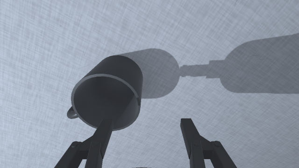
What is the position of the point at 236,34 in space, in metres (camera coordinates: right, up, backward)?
(0.130, 0.075, -0.205)

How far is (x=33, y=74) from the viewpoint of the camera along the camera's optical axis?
231 millimetres

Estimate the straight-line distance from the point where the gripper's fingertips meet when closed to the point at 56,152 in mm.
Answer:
307

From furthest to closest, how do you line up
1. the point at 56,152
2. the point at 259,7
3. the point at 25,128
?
the point at 56,152
the point at 25,128
the point at 259,7

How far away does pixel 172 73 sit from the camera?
0.231 meters

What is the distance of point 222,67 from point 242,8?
87 millimetres

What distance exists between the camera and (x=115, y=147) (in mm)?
310

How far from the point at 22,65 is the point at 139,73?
196 mm

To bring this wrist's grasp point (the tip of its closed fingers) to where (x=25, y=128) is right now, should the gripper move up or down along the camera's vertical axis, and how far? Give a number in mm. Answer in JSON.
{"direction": "down", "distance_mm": 56}

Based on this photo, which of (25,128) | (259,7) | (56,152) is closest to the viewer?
(259,7)

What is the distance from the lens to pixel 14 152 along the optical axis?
1.033ft

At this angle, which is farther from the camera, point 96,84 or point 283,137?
point 283,137

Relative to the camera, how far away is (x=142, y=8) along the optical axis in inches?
7.43

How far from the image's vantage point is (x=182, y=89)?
246 millimetres

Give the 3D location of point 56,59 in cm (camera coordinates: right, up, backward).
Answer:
(-15.0, 4.0, -21.9)

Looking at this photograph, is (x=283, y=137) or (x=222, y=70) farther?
(x=283, y=137)

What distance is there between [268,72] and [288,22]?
77 millimetres

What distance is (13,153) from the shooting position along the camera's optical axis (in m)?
0.316

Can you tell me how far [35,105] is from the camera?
0.258 meters

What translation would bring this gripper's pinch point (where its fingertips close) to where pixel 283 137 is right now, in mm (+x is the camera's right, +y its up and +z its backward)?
(296, -80, -168)

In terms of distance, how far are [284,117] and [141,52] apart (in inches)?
12.41

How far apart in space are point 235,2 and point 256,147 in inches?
12.50

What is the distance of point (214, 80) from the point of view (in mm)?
238

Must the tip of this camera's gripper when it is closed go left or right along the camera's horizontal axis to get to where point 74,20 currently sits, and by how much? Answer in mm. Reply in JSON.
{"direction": "left", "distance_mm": 106}

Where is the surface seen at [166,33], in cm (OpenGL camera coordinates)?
(2.6, 7.6, -20.3)

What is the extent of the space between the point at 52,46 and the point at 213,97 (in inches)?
11.21
